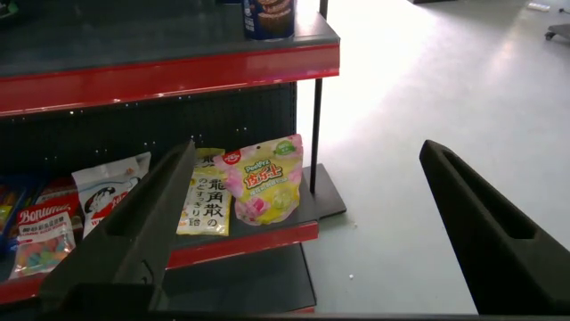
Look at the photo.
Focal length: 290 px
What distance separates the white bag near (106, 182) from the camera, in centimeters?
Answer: 69.1
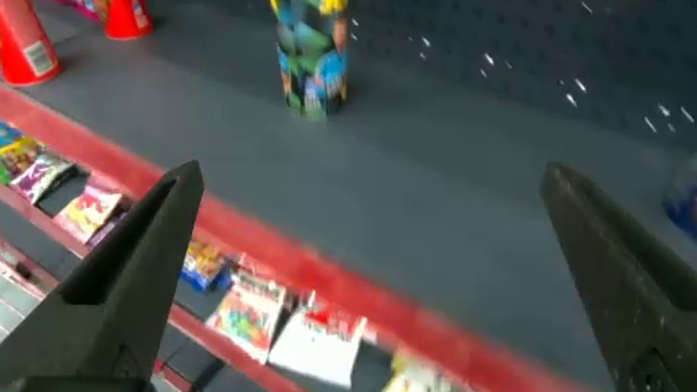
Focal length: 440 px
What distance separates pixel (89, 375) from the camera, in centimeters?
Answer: 6.6
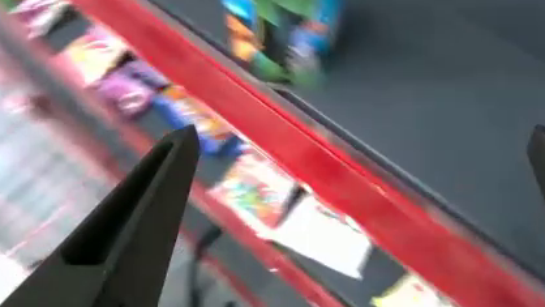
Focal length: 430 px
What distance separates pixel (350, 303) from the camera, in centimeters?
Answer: 60.2
